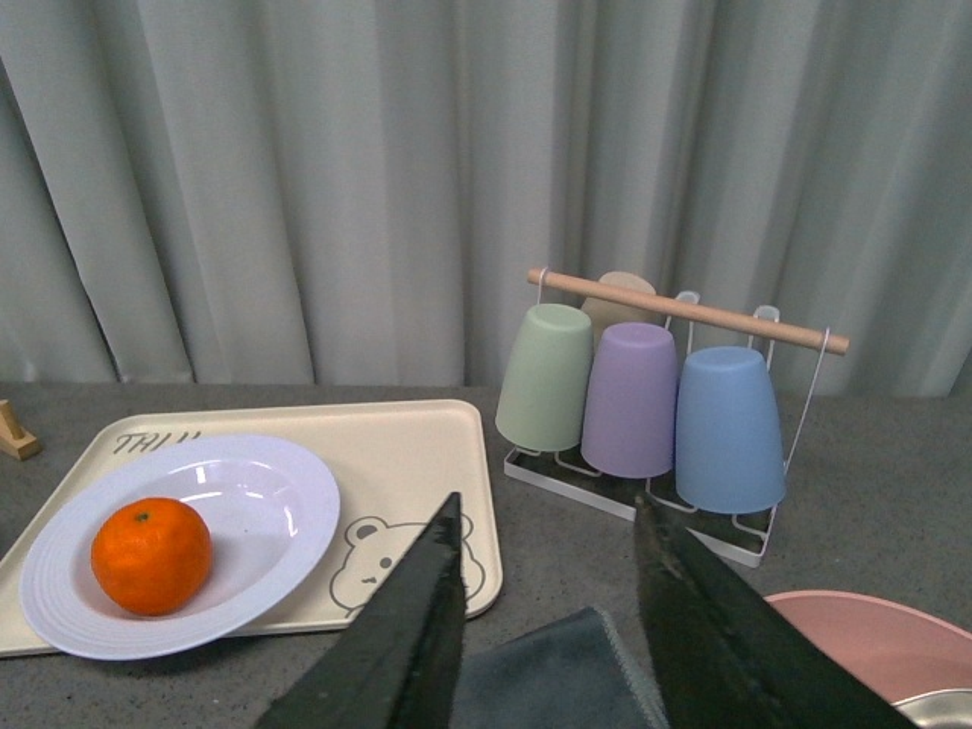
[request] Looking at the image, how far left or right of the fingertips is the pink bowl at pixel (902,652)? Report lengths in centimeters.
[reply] right: 21.7
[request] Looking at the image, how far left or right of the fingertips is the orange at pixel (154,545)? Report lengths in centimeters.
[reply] left: 22.8
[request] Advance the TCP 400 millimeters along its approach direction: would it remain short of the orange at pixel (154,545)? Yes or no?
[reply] No.
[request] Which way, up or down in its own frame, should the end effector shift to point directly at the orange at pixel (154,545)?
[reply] down
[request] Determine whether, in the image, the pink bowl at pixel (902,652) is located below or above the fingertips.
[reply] Below.
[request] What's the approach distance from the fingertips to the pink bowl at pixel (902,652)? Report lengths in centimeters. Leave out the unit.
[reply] 13.0
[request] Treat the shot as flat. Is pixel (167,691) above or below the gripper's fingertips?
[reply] Below.
